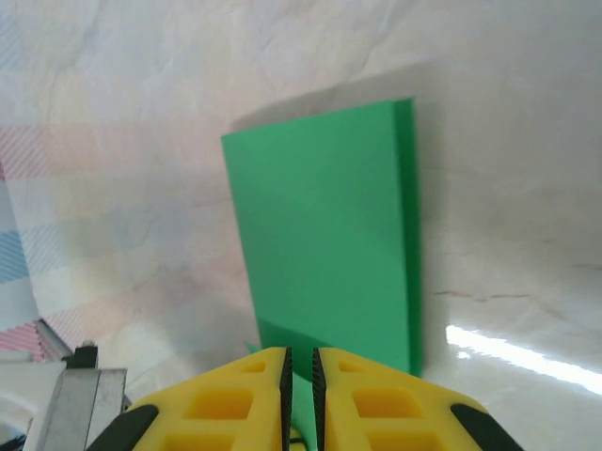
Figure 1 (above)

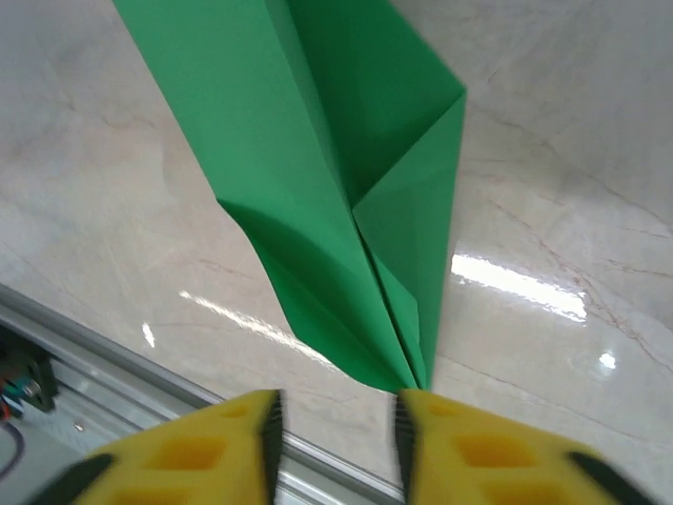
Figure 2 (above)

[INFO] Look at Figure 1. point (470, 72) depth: 10 cm
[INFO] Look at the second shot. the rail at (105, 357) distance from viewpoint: 29 cm
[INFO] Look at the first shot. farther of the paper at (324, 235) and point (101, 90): Point (101, 90)
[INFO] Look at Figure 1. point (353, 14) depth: 12 cm
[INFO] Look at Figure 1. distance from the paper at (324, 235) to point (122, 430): 10 cm
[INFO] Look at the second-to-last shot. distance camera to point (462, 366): 13 cm
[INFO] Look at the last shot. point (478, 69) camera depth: 12 cm
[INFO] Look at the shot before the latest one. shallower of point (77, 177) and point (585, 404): Point (585, 404)
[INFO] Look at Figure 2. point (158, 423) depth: 29 cm
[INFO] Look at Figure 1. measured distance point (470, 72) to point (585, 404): 10 cm
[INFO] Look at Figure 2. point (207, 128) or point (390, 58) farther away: Point (207, 128)
